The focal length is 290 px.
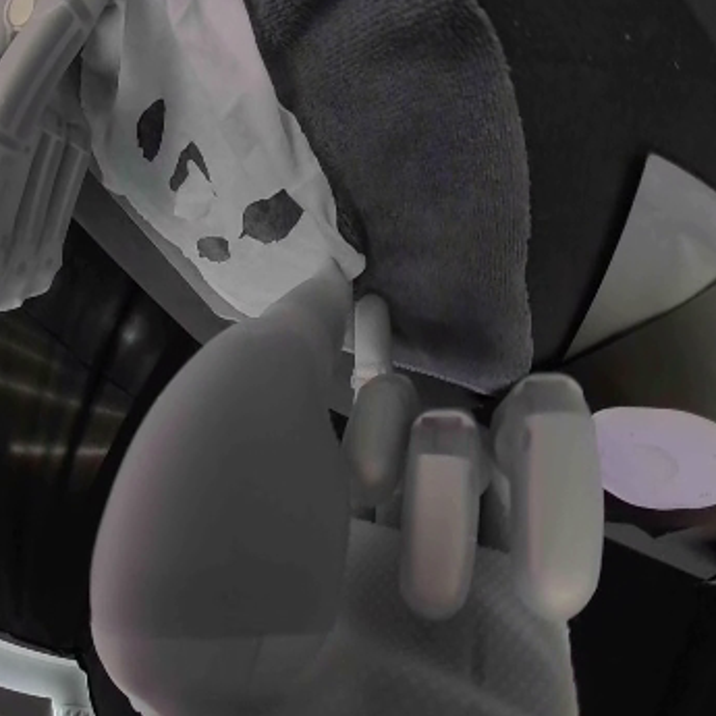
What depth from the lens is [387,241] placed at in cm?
10.2

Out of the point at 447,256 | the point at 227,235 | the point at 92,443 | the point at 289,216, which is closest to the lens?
the point at 447,256

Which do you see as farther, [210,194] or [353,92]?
[210,194]

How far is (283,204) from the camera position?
11.0cm

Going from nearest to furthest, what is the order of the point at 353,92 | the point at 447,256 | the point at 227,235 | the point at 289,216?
the point at 353,92, the point at 447,256, the point at 289,216, the point at 227,235

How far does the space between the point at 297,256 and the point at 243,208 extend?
3.3cm

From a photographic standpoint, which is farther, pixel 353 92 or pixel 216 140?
pixel 216 140

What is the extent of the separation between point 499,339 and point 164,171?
18.5cm

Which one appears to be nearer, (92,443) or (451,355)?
(451,355)

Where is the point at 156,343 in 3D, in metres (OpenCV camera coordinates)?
(-0.762, -0.059, 0.888)

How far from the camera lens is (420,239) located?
0.308ft

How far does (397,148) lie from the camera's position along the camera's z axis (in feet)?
0.238

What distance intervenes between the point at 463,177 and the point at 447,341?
68 mm

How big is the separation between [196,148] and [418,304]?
11.6 centimetres

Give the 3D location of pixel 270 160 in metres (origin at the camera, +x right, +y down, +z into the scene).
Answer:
(-0.031, -0.060, 0.092)

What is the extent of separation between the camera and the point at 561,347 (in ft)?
0.313

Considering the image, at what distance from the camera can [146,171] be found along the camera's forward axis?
129mm

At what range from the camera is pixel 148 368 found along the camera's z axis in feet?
2.892

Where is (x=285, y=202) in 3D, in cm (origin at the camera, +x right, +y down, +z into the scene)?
(-2.9, -5.3, 10.9)

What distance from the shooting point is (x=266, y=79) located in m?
0.067

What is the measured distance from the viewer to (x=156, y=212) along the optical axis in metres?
0.168

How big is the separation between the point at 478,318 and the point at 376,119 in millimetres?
70
